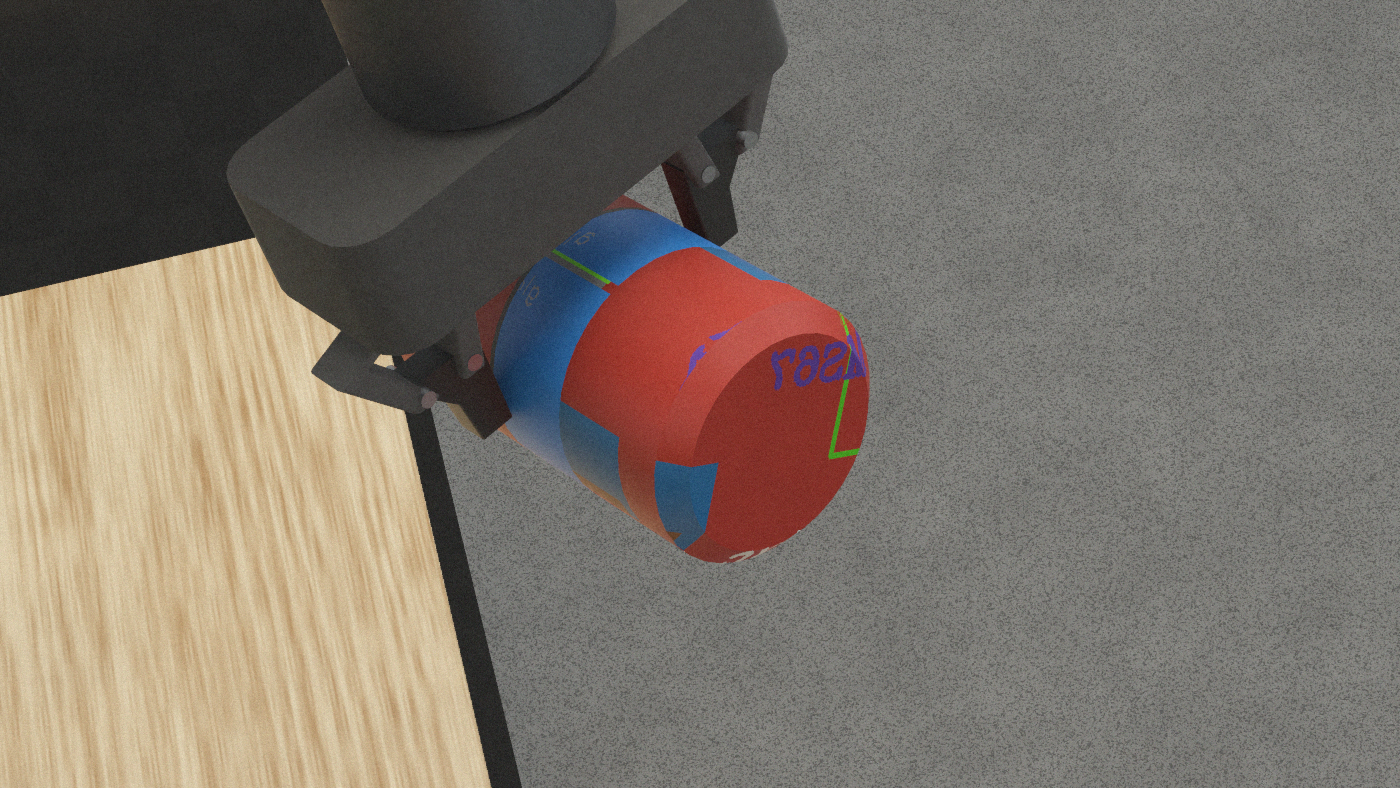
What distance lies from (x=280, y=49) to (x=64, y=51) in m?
0.09

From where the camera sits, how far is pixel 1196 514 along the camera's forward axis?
75.65 inches

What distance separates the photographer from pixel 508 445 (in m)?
2.01

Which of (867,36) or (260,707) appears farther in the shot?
(867,36)

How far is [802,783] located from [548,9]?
46.69 inches

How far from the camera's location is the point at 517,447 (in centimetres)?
200.6

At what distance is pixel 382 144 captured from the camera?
700 millimetres

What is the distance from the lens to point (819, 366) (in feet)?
2.40

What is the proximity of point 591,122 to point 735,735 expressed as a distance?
117.3 cm

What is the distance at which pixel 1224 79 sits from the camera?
2171 millimetres

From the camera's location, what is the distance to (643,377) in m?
0.72

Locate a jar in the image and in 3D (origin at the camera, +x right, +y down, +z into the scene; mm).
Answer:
[679,383], at (-5, -2, 712)

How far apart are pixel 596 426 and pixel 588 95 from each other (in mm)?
83

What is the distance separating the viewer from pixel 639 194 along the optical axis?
2.15 metres

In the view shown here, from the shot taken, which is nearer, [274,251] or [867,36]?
[274,251]

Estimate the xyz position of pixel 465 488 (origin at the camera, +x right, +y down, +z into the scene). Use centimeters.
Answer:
(-15.4, 6.2, 198.7)

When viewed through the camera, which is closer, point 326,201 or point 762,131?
point 326,201

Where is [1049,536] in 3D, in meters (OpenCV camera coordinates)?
(0.221, 0.090, 1.920)
